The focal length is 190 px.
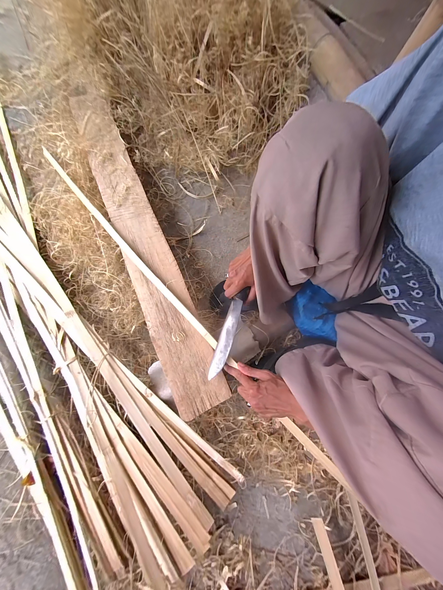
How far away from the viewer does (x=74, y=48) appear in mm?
661

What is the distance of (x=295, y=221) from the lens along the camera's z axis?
0.191 metres

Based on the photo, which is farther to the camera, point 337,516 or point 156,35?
point 156,35

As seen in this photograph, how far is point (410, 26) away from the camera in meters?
0.600

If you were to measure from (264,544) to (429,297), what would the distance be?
684 mm

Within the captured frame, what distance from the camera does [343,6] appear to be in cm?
62.3

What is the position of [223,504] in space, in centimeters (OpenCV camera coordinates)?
(0.5, 45.7, 42.5)

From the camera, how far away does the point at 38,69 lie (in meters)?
0.780

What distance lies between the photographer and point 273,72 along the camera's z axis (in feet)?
1.958

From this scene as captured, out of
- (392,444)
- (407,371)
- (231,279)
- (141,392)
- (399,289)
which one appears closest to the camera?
(392,444)

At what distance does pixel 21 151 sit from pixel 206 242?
2.425 ft

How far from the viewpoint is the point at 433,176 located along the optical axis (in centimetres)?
18.9

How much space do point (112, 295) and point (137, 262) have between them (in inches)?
5.82

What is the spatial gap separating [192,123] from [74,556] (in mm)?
1206

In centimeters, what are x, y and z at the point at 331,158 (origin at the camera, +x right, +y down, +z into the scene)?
(8.5, -10.7, 15.2)

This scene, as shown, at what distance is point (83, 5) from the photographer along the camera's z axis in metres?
0.577

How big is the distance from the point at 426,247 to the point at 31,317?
825 millimetres

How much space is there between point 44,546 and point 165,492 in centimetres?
34.5

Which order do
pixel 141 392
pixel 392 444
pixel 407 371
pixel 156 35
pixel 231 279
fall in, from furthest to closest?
pixel 156 35 → pixel 141 392 → pixel 231 279 → pixel 407 371 → pixel 392 444

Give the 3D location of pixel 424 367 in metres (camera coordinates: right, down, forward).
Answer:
(0.217, 0.077, 0.208)

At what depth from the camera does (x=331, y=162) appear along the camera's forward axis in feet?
0.501

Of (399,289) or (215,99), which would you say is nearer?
(399,289)
